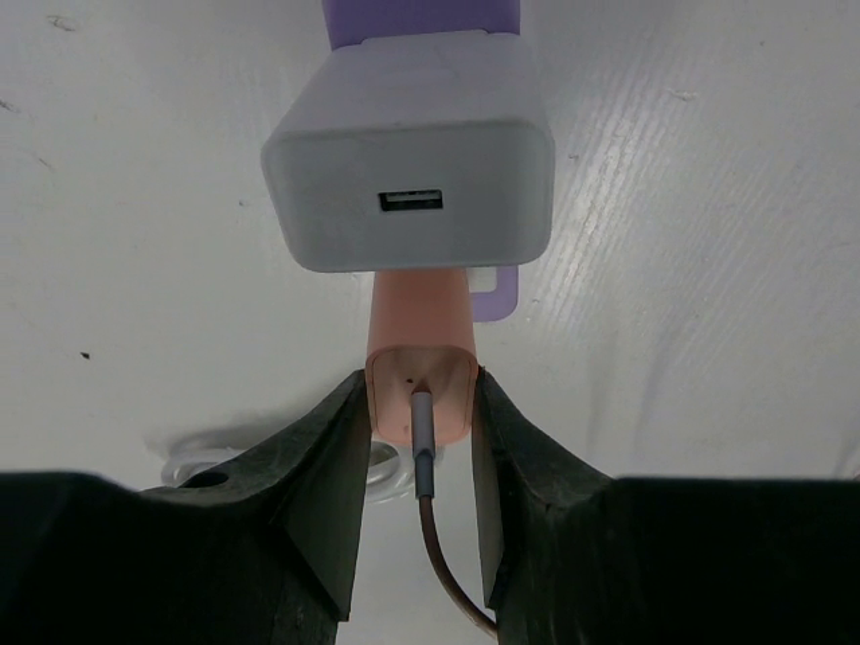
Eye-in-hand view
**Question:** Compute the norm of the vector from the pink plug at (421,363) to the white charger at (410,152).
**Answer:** Approximately 2.2 inches

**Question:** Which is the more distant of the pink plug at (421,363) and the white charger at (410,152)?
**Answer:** The pink plug

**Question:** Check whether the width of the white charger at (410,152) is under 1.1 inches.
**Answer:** No

